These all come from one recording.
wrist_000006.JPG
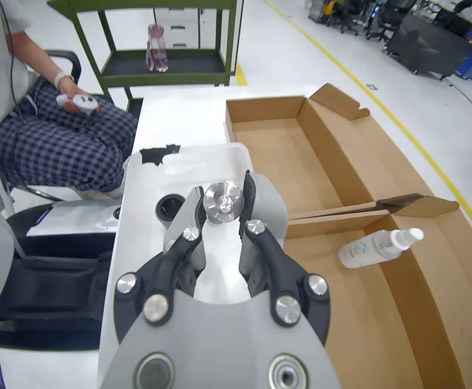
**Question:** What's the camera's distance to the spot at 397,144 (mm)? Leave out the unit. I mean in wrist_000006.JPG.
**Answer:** 1418

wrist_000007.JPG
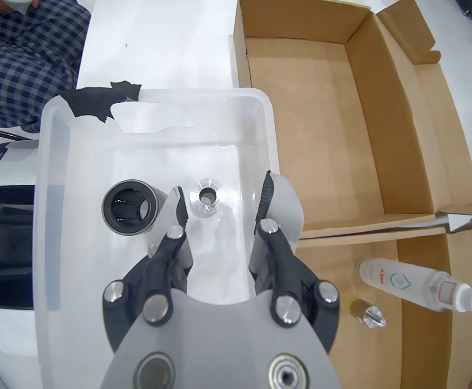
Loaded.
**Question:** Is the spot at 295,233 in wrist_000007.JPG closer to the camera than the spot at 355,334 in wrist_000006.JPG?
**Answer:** Yes

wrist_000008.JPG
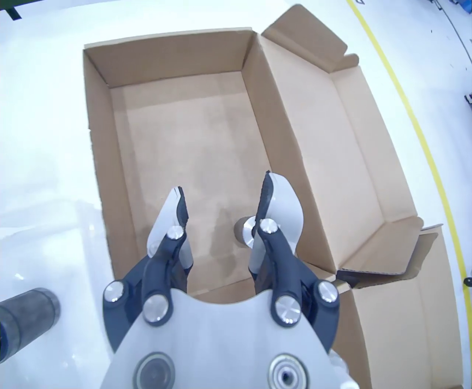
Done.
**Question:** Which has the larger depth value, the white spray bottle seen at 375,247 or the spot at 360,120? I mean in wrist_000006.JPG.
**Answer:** spot at 360,120

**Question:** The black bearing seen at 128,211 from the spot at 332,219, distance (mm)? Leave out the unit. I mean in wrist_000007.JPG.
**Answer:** 264

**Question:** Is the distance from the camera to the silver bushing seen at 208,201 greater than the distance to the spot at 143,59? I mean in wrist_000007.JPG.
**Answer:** No

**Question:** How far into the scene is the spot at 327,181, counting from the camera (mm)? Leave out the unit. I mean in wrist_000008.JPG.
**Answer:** 214

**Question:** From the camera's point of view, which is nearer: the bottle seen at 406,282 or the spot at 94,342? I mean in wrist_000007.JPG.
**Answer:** bottle seen at 406,282

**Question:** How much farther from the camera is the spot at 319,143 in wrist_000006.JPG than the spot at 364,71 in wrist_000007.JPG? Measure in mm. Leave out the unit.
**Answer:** 154

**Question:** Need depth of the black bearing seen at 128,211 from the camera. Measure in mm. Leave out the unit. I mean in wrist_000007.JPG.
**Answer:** 186

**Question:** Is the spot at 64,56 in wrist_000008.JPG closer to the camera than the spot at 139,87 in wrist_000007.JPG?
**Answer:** No

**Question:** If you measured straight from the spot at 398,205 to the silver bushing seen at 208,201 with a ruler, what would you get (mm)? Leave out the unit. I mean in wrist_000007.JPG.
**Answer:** 266

